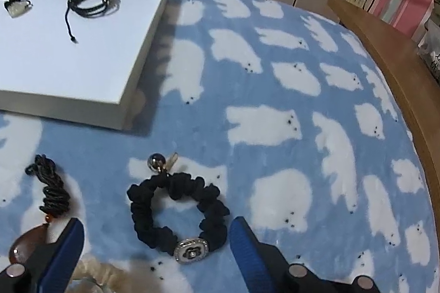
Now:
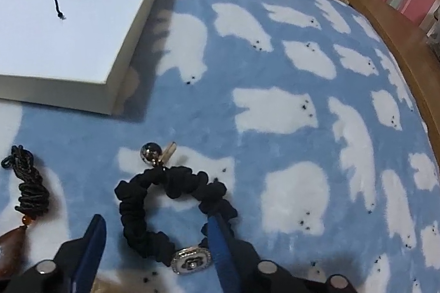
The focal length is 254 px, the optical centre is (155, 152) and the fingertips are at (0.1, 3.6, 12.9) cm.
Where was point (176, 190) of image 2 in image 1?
[178, 192]
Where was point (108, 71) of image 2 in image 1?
[121, 93]
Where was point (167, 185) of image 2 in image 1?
[170, 188]
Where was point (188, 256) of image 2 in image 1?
[188, 246]
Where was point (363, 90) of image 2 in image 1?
[347, 104]
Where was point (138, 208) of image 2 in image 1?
[146, 207]
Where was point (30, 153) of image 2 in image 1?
[52, 161]
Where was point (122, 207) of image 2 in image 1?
[133, 207]
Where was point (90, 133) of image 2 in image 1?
[103, 145]
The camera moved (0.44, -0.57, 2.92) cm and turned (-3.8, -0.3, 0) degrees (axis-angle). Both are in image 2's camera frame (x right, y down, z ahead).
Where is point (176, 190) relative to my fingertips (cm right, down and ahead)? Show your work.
In image 1: (178, 192)
Lens distortion: small
With the camera's turn undone = (178, 192) rotated by (3.8, 0.3, 0) degrees = (179, 175)
Parallax in y = 175 − 190 = -15 px
Pixels from centre = 175 − 152 = 23 px
Depth = (focal length × move down − pixels from centre × move ahead) ÷ parallax = (254 × (-0.57) − 23 × 2.92) ÷ (-15) = (-144.78 − 67.16) ÷ (-15) = -211.94 ÷ (-15) = 14.1 cm
Right of the camera = (x − centre x) × depth ÷ focal length = (176 − 155) × 14.1 ÷ 254 = 1.2 cm
Down from the camera = (y − centre y) × depth ÷ focal length = (190 − 152) × 14.1 ÷ 254 = 2.1 cm
Offset = (right, down, depth) − fingertips = (1.2, 2.1, 14.1) − (0.1, 3.6, 12.9) = (1.1, -1.5, 1.2) cm
Would closing now pinch that exact spot? no
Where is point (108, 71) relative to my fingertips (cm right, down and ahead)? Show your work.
In image 1: (121, 93)
Lens distortion: small
With the camera's turn undone = (121, 93) rotated by (3.8, 0.3, 0) degrees = (122, 75)
Parallax in x = 122 − 108 = 14 px
Pixels from centre = 122 − 155 = -33 px
Depth = (focal length × move right − pixels from centre × move ahead) ÷ parallax = (254 × 0.44 − (-33) × 2.92) ÷ 14 = (111.76 − (-96.36)) ÷ 14 = 208.12 ÷ 14 = 14.9 cm
Right of the camera ≈ -2.9 cm
Down from the camera ≈ -5.1 cm
Offset = (right, down, depth) − fingertips = (-2.9, -5.1, 14.9) − (0.1, 3.6, 12.9) = (-3.0, -8.7, 2.0) cm
Would closing now pinch that exact spot? no
